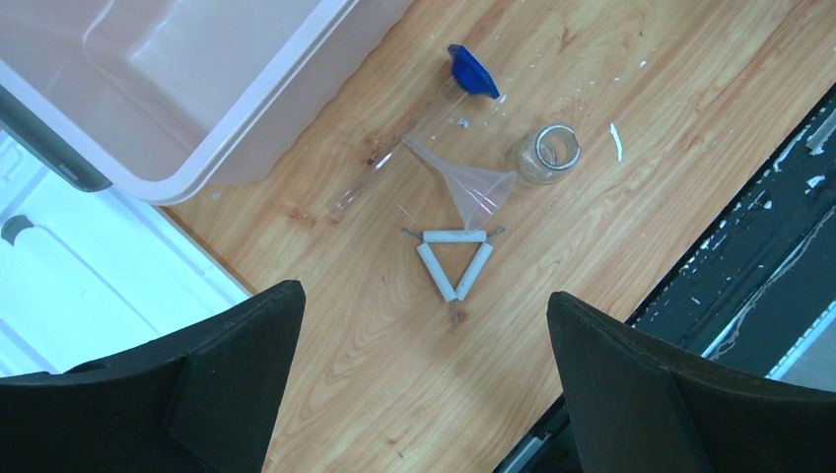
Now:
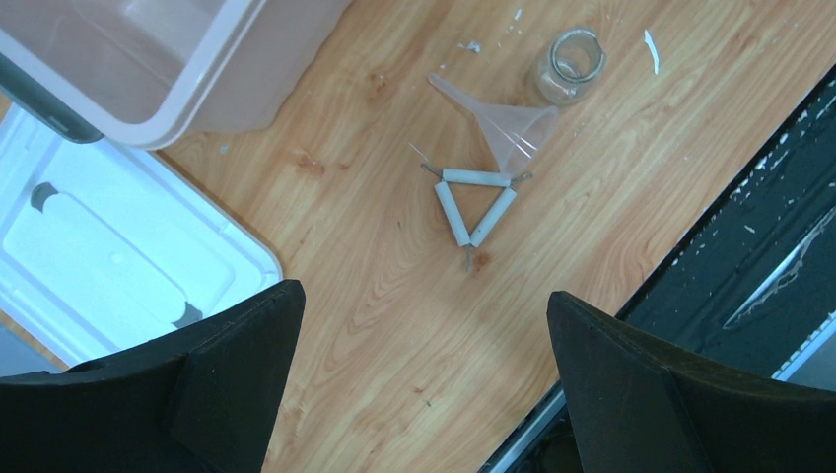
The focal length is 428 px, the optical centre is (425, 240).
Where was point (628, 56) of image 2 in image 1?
[596, 144]
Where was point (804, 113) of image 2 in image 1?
[739, 204]
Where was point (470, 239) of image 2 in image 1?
[455, 293]
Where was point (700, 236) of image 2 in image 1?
[654, 304]
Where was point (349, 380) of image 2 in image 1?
[323, 430]
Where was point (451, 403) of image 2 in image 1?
[422, 455]
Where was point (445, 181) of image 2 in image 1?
[426, 243]
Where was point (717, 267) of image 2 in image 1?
[668, 333]
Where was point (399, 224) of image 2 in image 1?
[384, 279]
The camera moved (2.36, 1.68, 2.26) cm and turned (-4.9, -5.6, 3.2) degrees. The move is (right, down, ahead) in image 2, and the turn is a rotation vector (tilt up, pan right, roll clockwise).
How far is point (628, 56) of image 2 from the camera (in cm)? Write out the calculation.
Match in image 1: (596, 144)
Lens distortion: small
Corrected for the turn = (596, 144) rotated by (4.9, 5.6, -3.2) degrees = (645, 88)
Parallax in y = 88 - 56 = 32 px
Pixels from centre = 88 - 240 = -152 px
Depth = (focal length * move down - pixels from centre * move ahead) / parallax = (428 * 1.68 - (-152) * 2.26) / 32 = (719.04 - (-343.52)) / 32 = 1062.56 / 32 = 33.2 cm
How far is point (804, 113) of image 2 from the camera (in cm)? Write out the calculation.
Match in image 1: (739, 204)
Lens distortion: small
Corrected for the turn = (739, 204) rotated by (4.9, 5.6, -3.2) degrees = (810, 142)
Parallax in y = 142 - 113 = 29 px
Pixels from centre = 142 - 240 = -98 px
Depth = (focal length * move down - pixels from centre * move ahead) / parallax = (428 * 1.68 - (-98) * 2.26) / 29 = (719.04 - (-221.48)) / 29 = 940.52 / 29 = 32.4 cm
